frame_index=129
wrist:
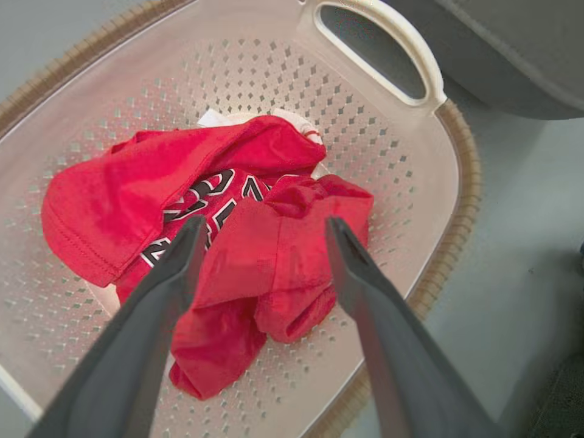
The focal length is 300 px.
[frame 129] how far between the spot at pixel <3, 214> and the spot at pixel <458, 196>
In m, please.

0.287 metres

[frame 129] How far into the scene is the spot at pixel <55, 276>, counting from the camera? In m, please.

0.194 metres

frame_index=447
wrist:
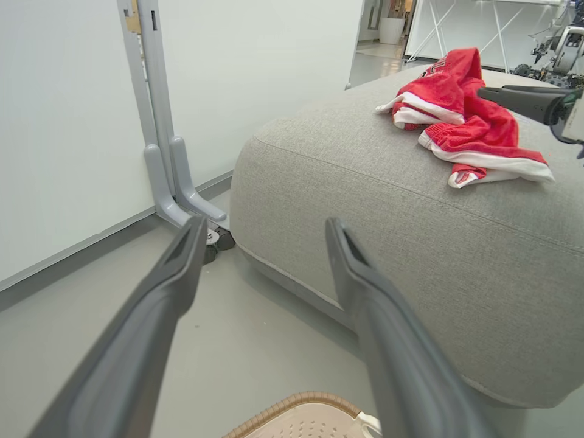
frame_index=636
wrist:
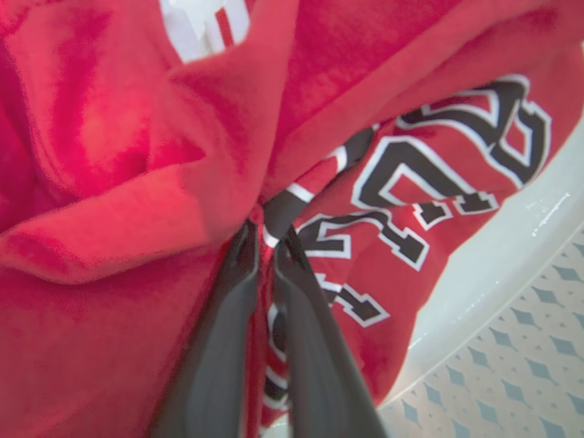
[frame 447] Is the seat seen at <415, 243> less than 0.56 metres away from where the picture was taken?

yes

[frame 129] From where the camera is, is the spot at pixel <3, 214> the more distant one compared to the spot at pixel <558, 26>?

no

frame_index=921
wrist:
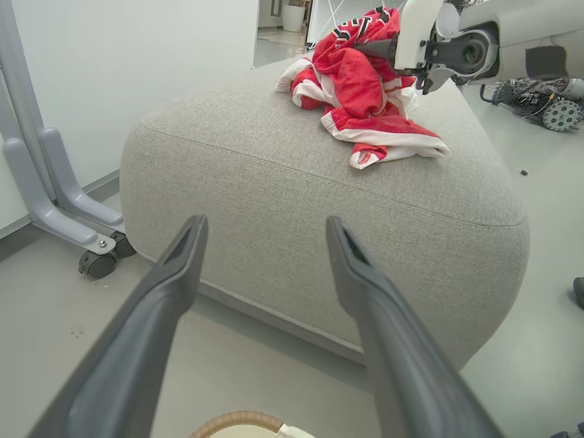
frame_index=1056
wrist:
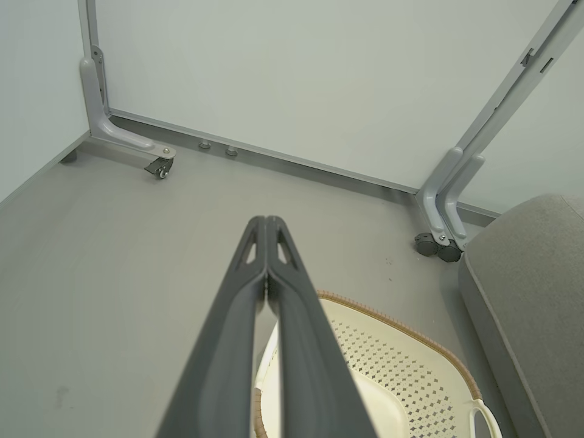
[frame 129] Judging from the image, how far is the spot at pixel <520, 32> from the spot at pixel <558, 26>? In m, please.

0.027 metres

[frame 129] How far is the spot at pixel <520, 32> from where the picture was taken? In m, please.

0.261 metres

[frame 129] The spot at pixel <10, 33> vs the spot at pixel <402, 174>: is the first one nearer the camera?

no

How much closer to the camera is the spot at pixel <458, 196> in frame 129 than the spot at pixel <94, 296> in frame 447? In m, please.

0.371 metres

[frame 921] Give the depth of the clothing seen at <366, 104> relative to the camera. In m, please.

0.354 metres

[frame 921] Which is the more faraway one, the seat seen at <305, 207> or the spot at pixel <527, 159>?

the spot at pixel <527, 159>

